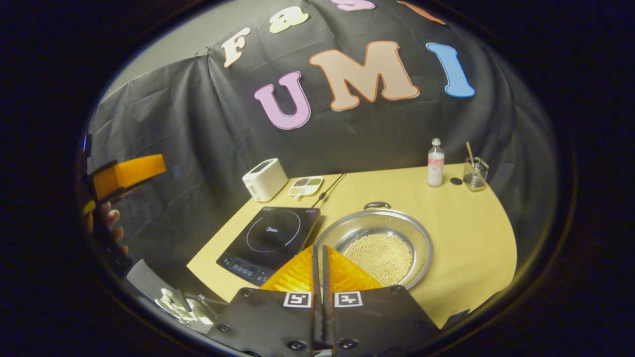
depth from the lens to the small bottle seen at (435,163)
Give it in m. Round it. 0.44 m
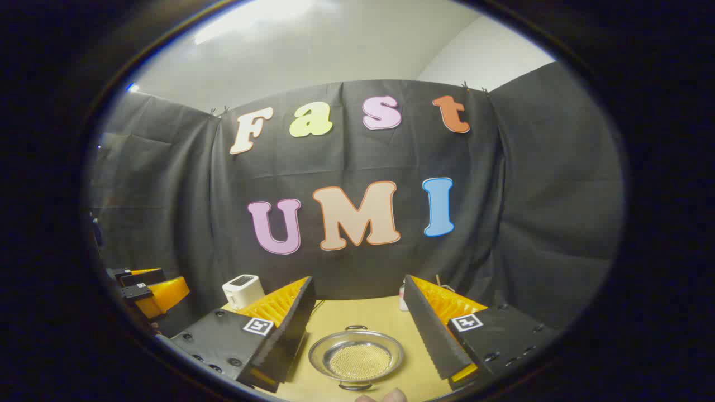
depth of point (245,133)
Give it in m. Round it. 0.82 m
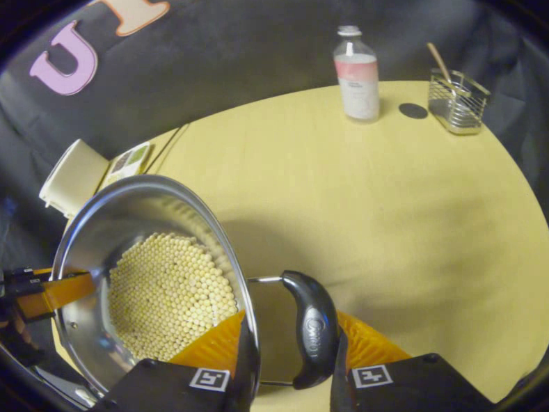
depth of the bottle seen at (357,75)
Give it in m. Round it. 0.25 m
